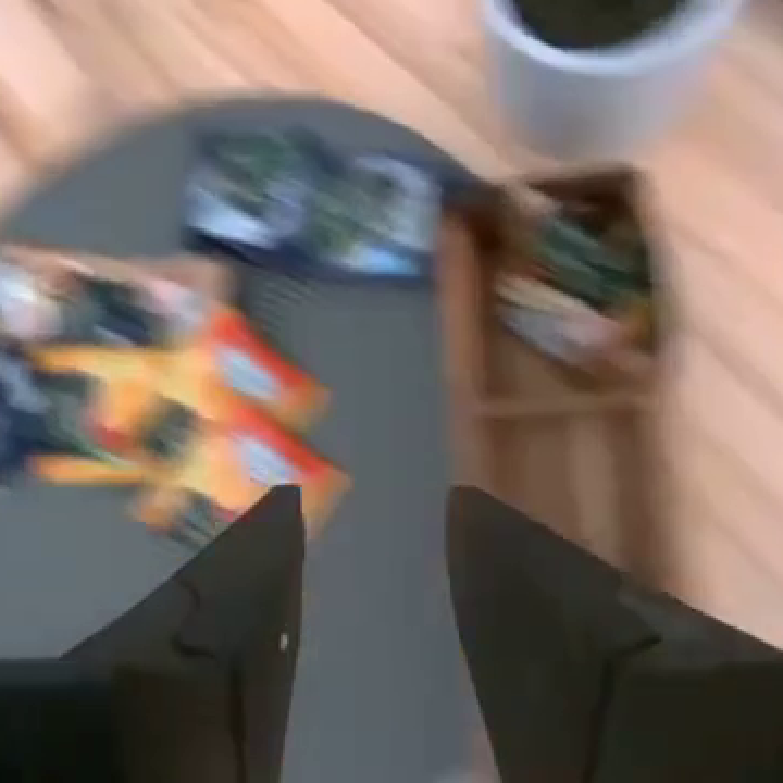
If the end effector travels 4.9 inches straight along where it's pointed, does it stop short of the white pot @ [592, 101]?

yes

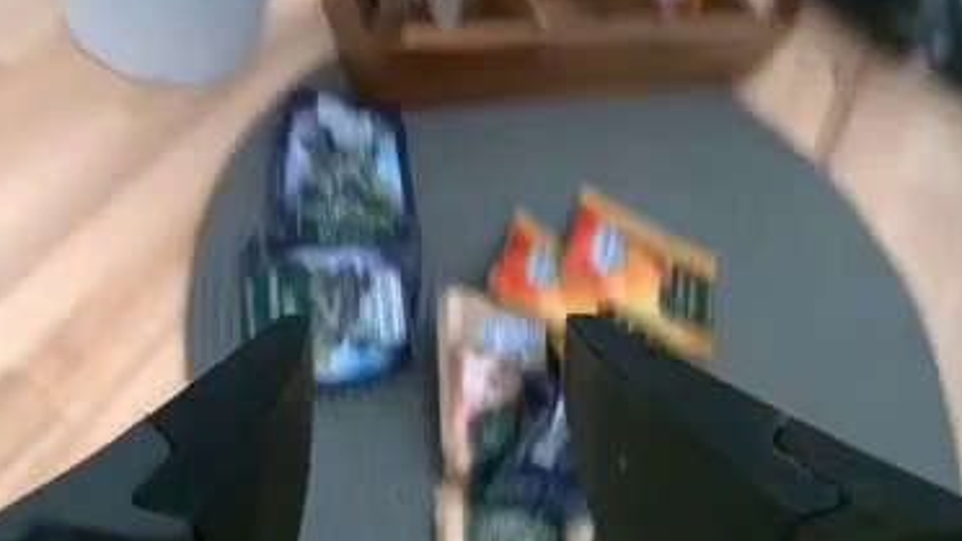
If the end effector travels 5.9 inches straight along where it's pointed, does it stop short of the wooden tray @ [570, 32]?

yes

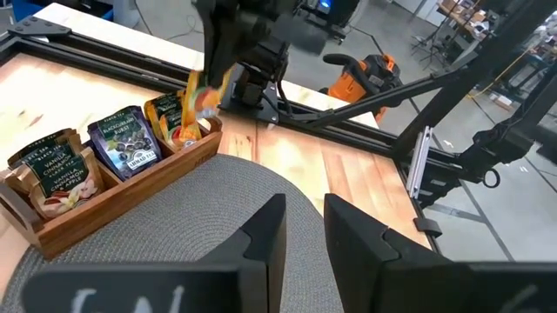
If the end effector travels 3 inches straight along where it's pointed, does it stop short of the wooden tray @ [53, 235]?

yes

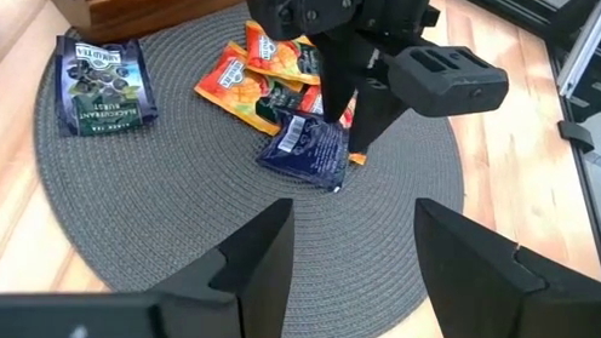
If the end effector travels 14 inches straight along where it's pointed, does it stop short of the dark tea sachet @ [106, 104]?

no

